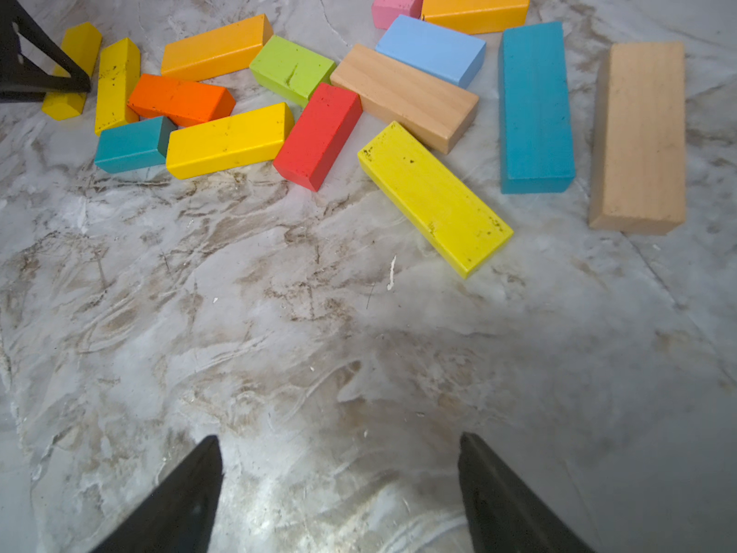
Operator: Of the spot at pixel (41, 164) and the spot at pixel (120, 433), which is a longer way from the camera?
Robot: The spot at pixel (41, 164)
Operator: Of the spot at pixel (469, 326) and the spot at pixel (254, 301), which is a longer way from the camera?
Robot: The spot at pixel (254, 301)
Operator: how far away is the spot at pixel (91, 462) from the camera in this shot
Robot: Around 17.3 centimeters
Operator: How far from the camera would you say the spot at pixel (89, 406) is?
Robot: Around 18.3 centimeters
